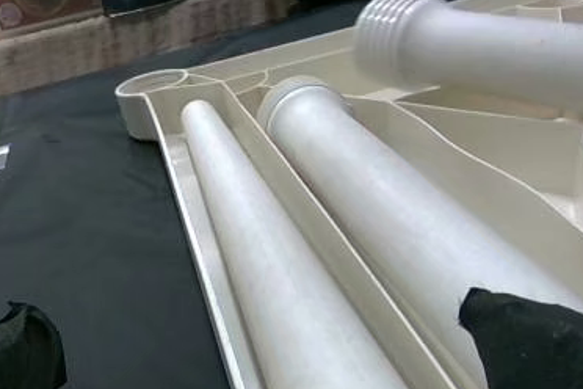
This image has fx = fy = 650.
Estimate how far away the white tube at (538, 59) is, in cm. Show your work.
Actual span ≈ 3.5 cm
Endpoints: (532, 101), (544, 20)
Span in pixels = √((544 − 532)² + (101 − 20)²) = 82 px
Distance from the camera = focal length × actual span ÷ span in pixels = 650 × 3.5 ÷ 82 = 27.7 cm
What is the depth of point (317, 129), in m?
0.296
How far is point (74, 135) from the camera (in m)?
0.494
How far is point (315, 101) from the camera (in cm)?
32.4
